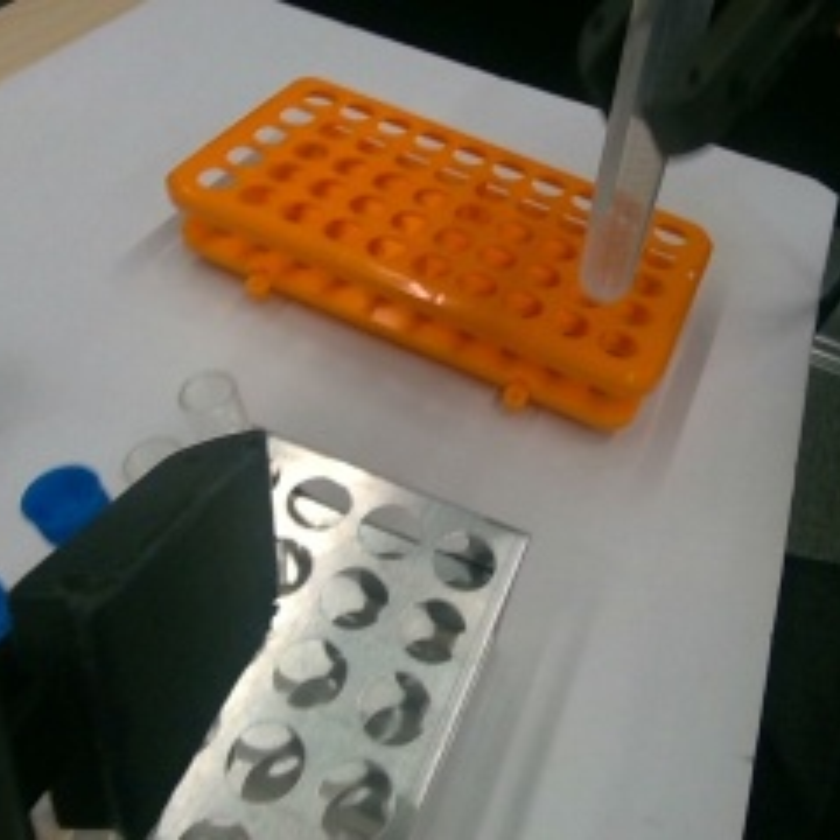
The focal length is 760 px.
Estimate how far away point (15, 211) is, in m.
0.386
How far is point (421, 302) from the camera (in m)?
0.329
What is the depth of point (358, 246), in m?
0.337
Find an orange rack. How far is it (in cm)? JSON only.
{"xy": [369, 215], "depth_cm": 36.5}
